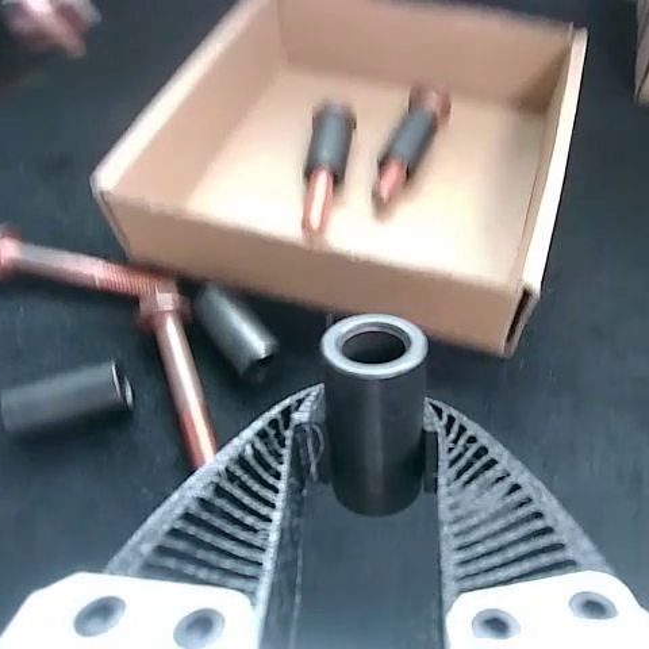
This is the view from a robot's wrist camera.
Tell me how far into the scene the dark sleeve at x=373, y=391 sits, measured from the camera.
106 mm.
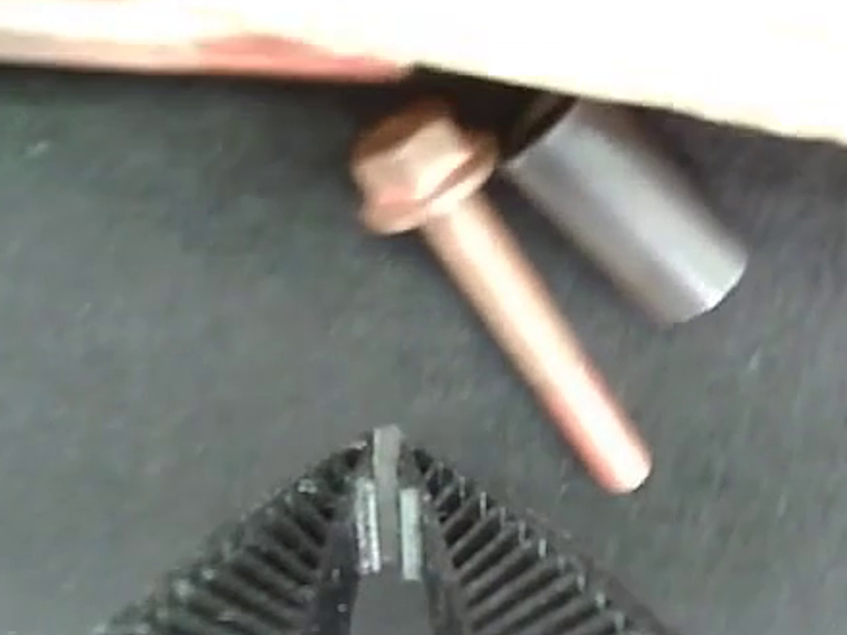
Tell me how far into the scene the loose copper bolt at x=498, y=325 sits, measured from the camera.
127 mm.
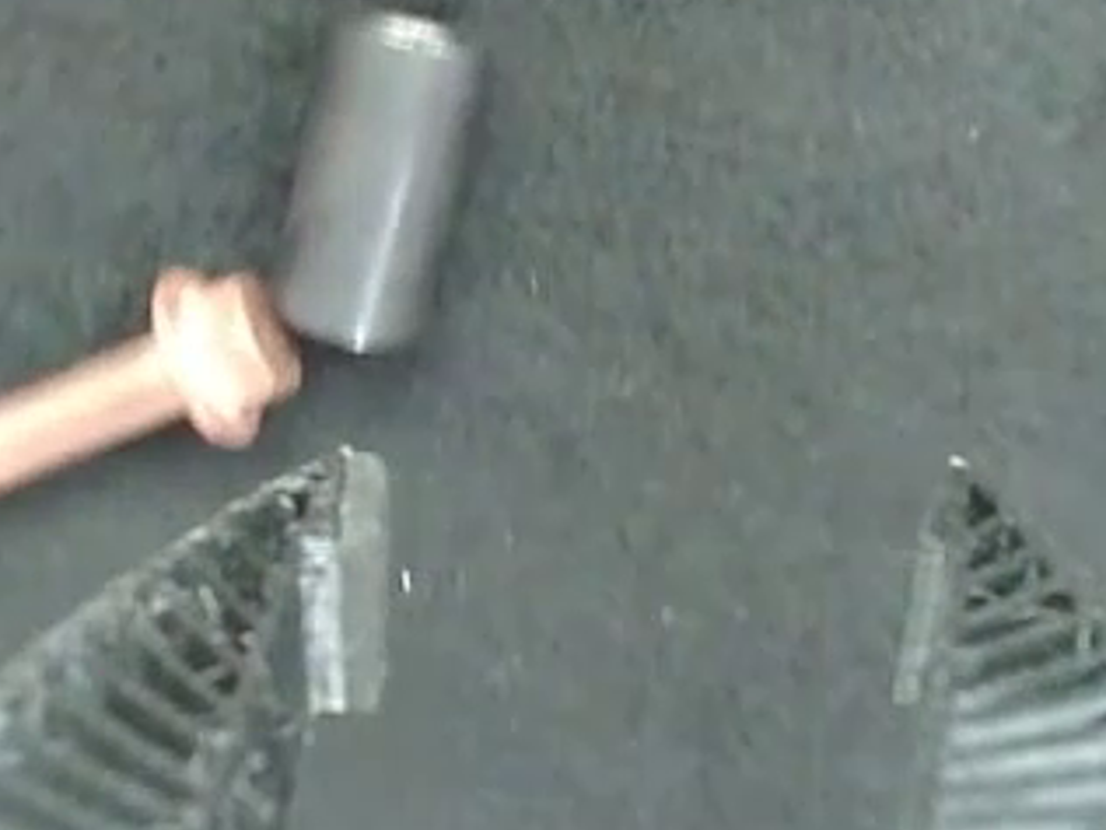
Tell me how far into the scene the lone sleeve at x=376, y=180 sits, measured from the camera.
176 mm.
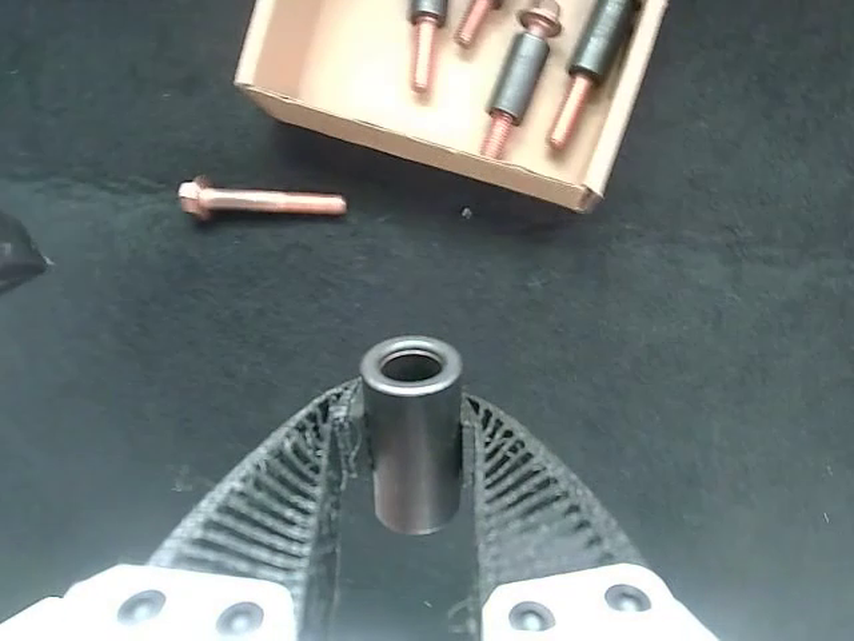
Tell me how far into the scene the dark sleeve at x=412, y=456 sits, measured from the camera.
118 mm.
